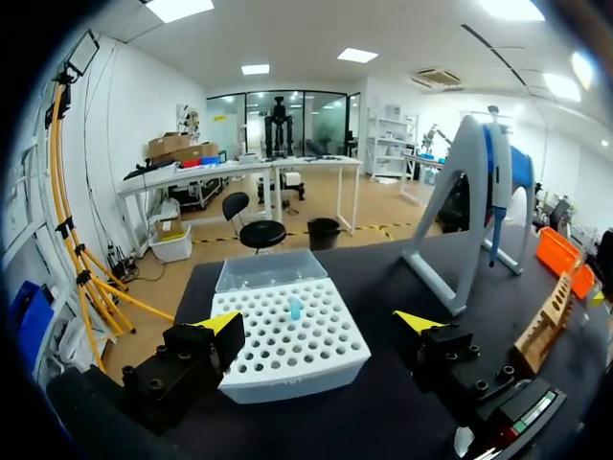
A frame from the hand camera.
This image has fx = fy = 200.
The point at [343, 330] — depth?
16.5 centimetres
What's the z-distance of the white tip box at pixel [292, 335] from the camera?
15.5 centimetres
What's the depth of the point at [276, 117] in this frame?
251.0 centimetres
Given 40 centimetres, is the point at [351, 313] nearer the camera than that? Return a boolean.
True
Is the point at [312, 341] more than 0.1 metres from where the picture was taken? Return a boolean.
True
